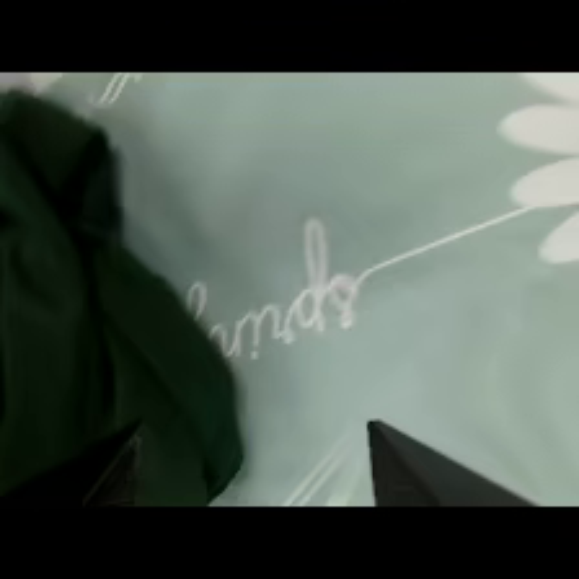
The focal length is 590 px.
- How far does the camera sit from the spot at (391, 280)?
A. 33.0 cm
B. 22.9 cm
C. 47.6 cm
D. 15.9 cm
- B.
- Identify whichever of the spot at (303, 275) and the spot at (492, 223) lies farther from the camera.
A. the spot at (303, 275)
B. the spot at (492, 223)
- A.
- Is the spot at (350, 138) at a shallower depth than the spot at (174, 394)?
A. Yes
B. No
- A.
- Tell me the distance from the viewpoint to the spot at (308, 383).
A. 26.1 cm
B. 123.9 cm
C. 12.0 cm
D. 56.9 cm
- A.
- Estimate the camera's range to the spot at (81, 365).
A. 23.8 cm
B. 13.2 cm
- A.
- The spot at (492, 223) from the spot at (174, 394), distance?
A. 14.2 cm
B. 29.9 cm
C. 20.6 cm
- A.
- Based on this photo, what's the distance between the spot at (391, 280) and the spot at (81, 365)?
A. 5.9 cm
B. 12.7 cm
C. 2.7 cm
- B.
